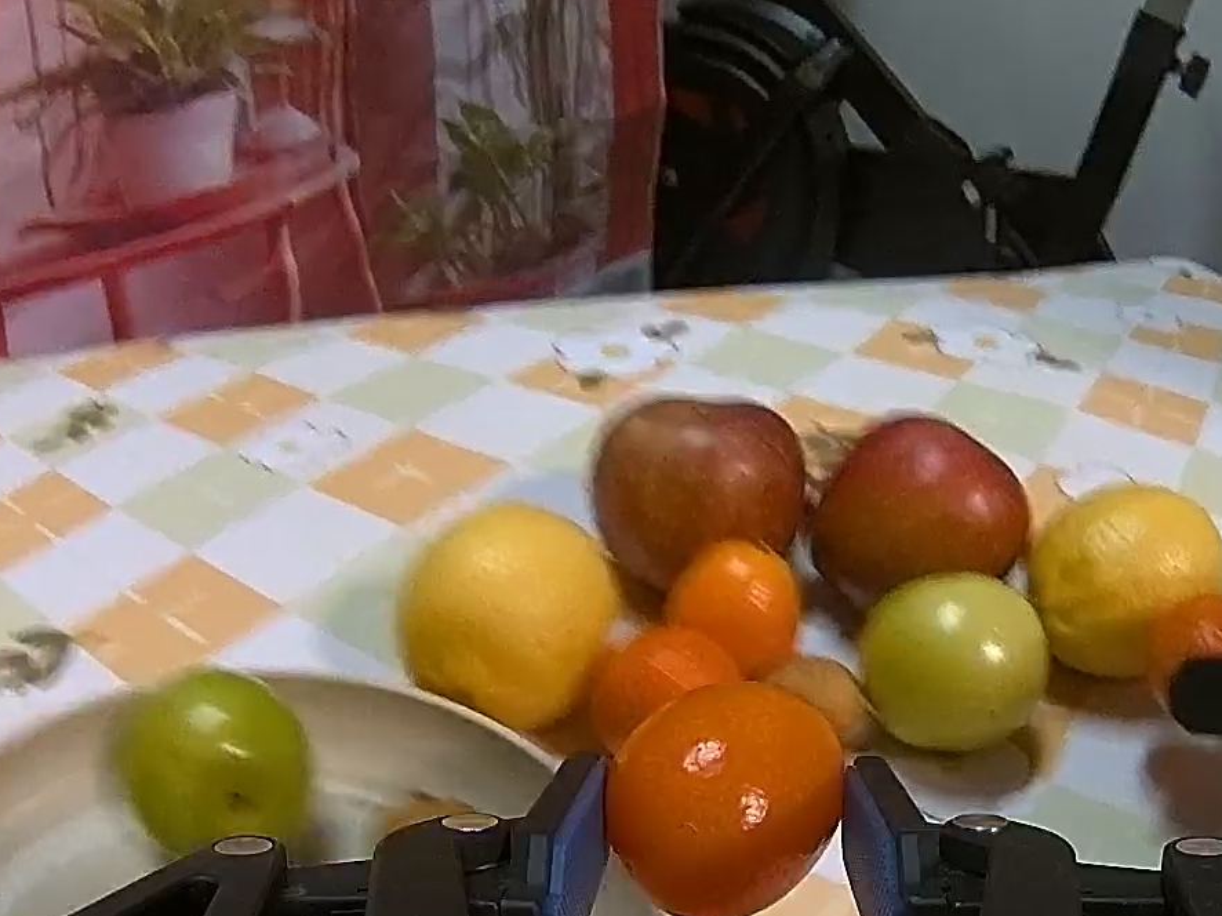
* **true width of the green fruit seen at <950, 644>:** 1.9 inches.
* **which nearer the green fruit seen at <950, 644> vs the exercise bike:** The green fruit.
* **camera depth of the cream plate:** 8.0 inches.
